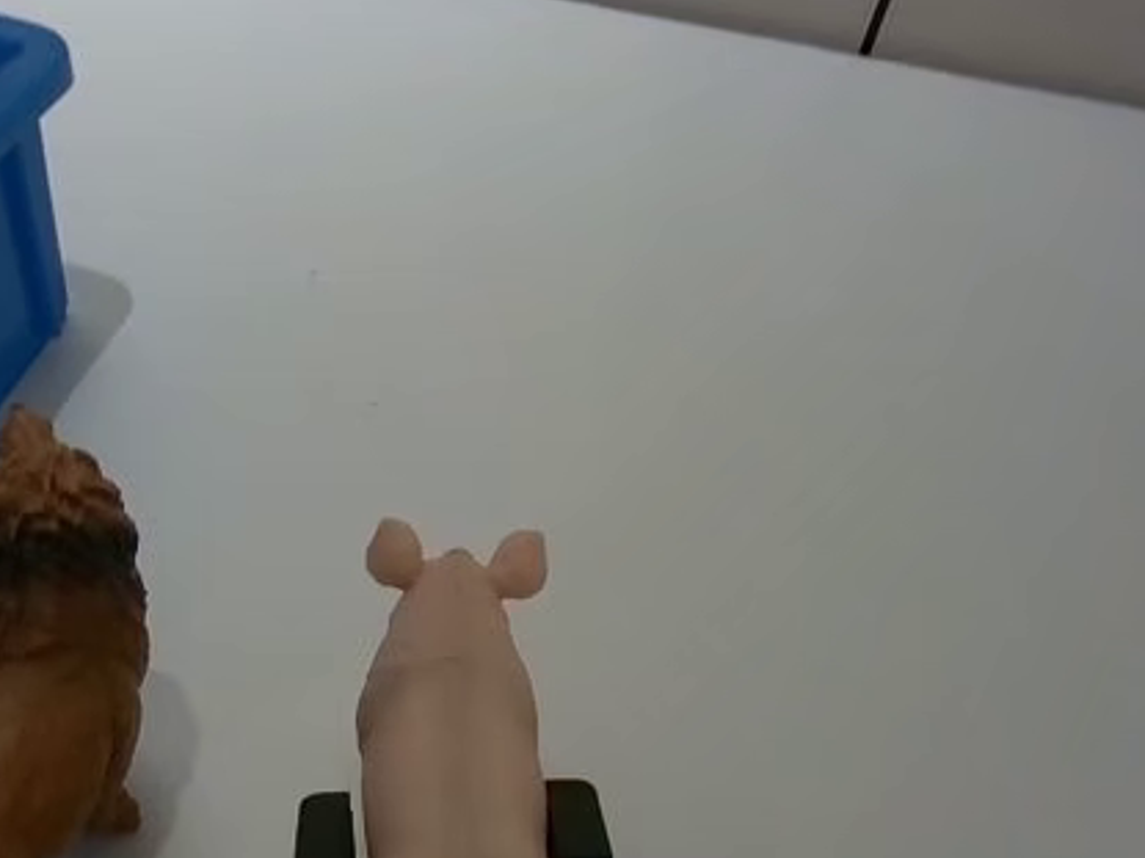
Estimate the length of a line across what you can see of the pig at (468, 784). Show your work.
Physical size ≈ 2.6 cm
Endpoints: (362, 784), (542, 784)
Apparent size = 542 - 362 = 180 px
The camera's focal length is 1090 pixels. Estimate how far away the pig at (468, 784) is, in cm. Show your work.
Distance = focal length · physical size / apparent size = 1090 · 2.6 / 180 = 15.7 cm
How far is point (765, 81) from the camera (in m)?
0.41
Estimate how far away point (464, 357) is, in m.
0.29
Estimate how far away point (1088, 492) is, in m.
0.28
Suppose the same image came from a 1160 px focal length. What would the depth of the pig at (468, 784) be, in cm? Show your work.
Distance = focal length · physical size / apparent size = 1160 · 2.6 / 180 = 16.8 cm
